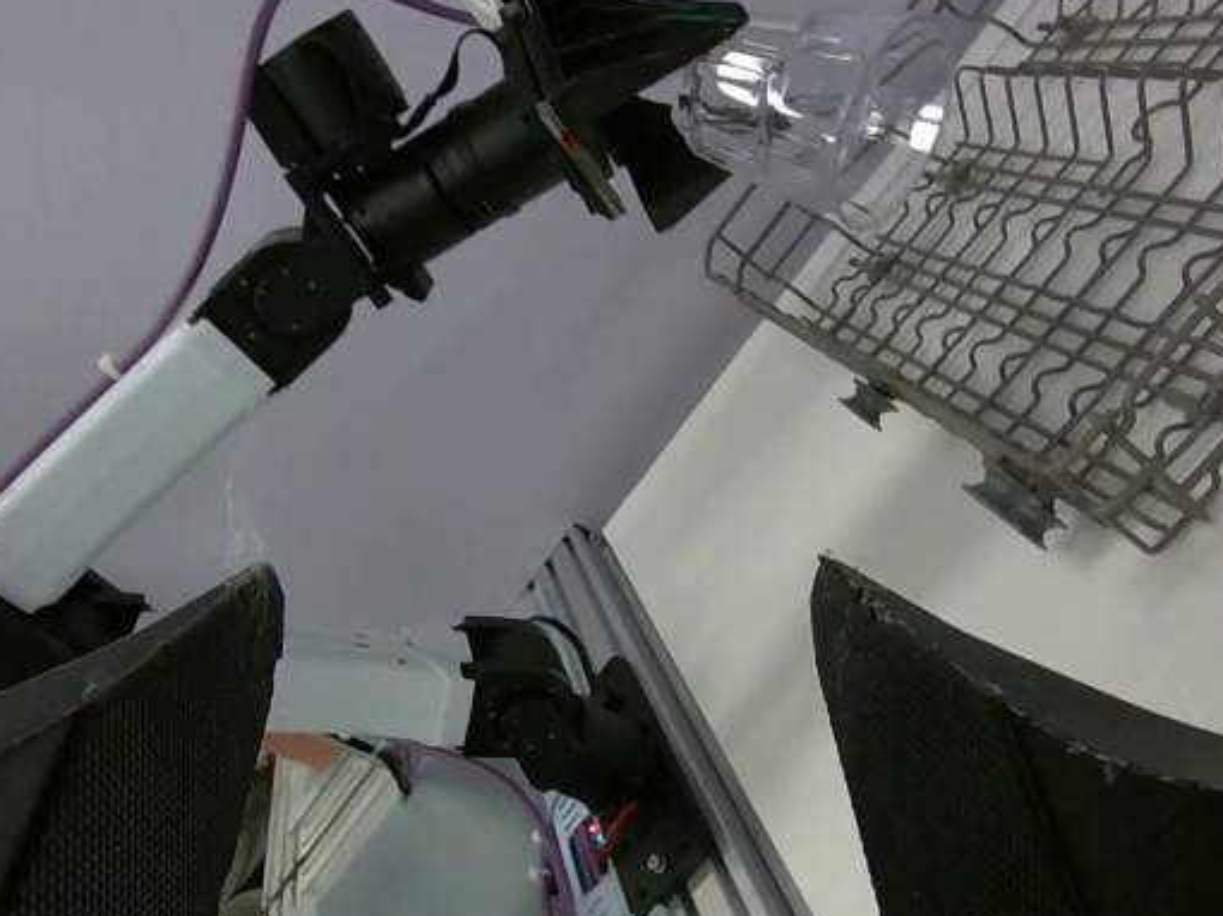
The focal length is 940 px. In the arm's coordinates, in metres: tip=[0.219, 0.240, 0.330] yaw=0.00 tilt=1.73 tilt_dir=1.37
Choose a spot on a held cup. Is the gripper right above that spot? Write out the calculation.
Held cup: at (826, 92)
Spot straight below the gripper: below the picture
Error right in the picture ≈ 0.076 m
Error up in the picture ≈ 0.260 m
Picture right, in the arm's axes = (cos(yaw), sin(yaw)) = (cos(0.00), sin(0.00)) = (1.000, 0.000)
Picture up, in the arm's axes = (-sin(yaw), cos(yaw)) = (0.000, 1.000)
Move = error right × picture right + error up × picture up = 0.076 × (1.000, 0.000) + 0.260 × (0.000, 1.000) = (0.076, 0.260) m
New position = tip + move = (0.219, 0.240) + (0.076, 0.260) = (0.295, 0.500) m
Distance to move = √(0.076² + 0.260²) = 0.271 m
Lined up (within 0.02 m)? 0.271 ≥ 0.02, so no
